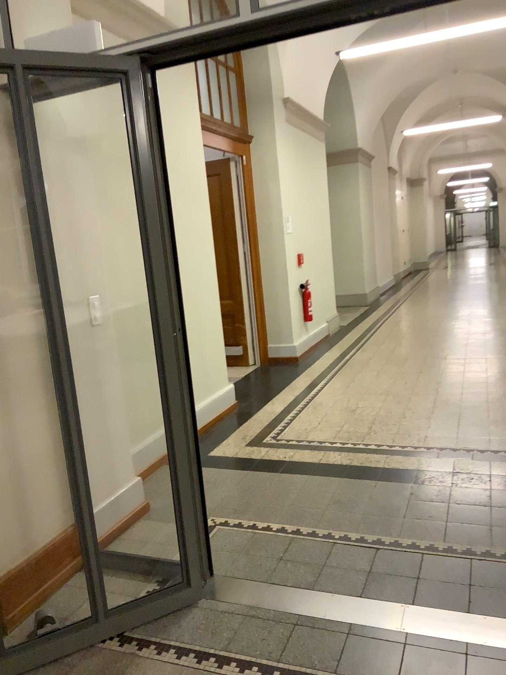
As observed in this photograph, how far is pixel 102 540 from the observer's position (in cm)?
212

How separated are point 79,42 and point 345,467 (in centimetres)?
267

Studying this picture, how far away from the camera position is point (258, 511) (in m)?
3.01

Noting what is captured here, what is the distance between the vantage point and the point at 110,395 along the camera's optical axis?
2.11 metres

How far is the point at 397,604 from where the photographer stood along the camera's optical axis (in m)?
2.15

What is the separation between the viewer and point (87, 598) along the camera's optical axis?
215 cm

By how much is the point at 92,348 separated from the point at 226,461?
77.0 inches

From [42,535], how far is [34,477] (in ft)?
0.76

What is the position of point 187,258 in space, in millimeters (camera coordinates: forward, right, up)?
(4312, -497, 550)

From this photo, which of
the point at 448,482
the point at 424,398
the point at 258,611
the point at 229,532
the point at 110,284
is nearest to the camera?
the point at 110,284

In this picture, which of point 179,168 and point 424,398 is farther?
point 424,398

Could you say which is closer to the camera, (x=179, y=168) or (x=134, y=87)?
(x=134, y=87)

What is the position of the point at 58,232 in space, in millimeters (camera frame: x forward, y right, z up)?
(1911, -659, 333)

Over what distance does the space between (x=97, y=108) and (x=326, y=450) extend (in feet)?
8.65

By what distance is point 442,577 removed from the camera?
2291 millimetres

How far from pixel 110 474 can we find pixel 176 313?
78 centimetres

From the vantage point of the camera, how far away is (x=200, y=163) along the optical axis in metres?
4.53

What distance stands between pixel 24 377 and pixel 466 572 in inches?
76.8

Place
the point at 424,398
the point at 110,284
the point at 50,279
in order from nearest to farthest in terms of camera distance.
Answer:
the point at 50,279
the point at 110,284
the point at 424,398

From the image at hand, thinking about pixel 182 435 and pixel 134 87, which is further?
pixel 182 435

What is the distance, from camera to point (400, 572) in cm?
235

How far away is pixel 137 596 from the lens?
2.39m

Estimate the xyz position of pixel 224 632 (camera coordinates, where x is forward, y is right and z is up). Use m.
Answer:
(2.08, -0.10, -1.12)
